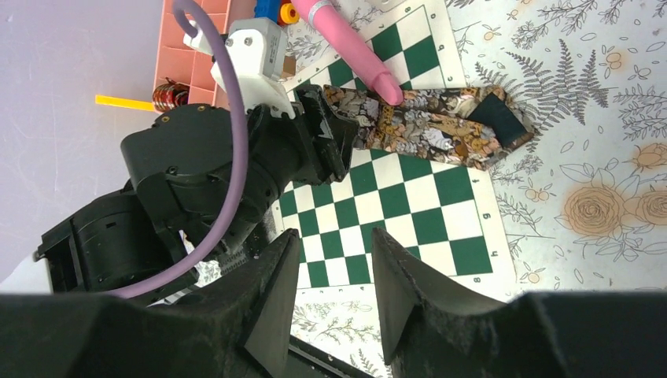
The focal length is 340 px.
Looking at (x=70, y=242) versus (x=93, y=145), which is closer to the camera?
(x=70, y=242)

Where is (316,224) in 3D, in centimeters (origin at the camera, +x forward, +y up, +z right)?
(48.8, -4.6, -2.9)

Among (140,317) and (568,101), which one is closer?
(140,317)

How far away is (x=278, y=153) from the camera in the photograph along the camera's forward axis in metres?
0.28

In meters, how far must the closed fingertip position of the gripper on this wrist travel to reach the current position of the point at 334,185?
0.32

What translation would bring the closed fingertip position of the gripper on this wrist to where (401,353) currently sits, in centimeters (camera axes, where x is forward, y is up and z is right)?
(-6.5, -2.2, 1.7)

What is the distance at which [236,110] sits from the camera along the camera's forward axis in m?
0.18

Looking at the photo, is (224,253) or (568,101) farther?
(568,101)

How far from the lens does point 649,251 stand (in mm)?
259

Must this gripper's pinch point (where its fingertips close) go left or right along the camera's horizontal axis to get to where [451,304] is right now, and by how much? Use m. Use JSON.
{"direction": "right", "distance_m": 0.024}

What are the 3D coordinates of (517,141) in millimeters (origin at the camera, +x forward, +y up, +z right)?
(308, 47, 164)

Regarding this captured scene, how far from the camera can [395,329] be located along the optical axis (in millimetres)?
90

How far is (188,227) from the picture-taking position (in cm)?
24.0

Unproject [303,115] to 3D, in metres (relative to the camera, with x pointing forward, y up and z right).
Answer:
(0.287, 0.065, -0.028)

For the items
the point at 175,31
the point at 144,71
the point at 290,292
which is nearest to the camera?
the point at 290,292

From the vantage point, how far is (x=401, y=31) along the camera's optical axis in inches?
15.55

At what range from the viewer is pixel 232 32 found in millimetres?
250

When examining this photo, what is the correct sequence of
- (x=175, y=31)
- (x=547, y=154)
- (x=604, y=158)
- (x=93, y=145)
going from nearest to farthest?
1. (x=604, y=158)
2. (x=547, y=154)
3. (x=175, y=31)
4. (x=93, y=145)

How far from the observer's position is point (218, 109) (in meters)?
0.21

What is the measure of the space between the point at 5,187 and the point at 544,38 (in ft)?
2.77

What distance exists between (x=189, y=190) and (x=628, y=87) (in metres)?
0.34

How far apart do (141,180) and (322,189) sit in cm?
30.7

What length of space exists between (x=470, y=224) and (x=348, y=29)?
0.27 meters

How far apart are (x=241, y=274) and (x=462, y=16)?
1.192ft

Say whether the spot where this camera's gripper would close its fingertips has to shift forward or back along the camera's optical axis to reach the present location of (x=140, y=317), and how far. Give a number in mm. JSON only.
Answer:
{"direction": "back", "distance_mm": 112}

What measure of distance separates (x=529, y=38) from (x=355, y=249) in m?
0.30

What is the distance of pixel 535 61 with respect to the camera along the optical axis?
307mm
